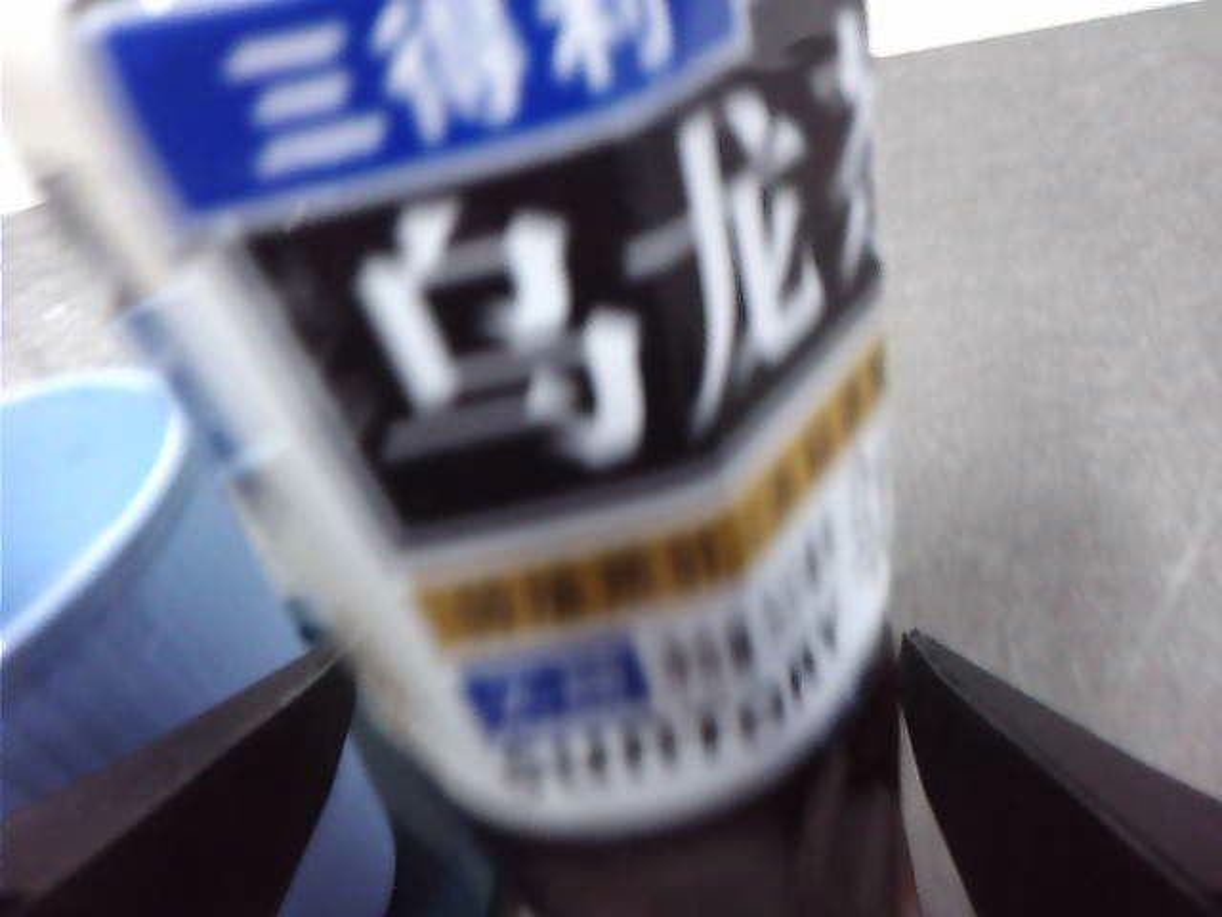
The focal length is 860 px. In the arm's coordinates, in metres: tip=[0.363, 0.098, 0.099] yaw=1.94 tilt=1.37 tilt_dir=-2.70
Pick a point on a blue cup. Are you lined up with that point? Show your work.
Blue cup: pixel (142, 612)
Spot straight below the gripper: below the picture
Gap right in the picture ≈ -0.060 m
Gap up in the picture ≈ -0.002 m
Picture right, in the arm's axes = (cos(yaw), sin(yaw)) = (cos(1.94), sin(1.94)) = (-0.361, 0.933)
Picture up, in the arm's axes = (-sin(yaw), cos(yaw)) = (-0.933, -0.361)
Move = gap right * picture right + gap up * picture up = -0.060 * (-0.361, 0.933) + (-0.002) * (-0.933, -0.361) = (0.024, -0.055) m
Target = tip + move = (0.363, 0.098) + (0.024, -0.055) = (0.387, 0.043) m
Length of the move = sqrt(0.024^2 + (-0.055)^2) = 0.060 m
Lined up (within 0.02 m)? 0.060 >= 0.02, so no
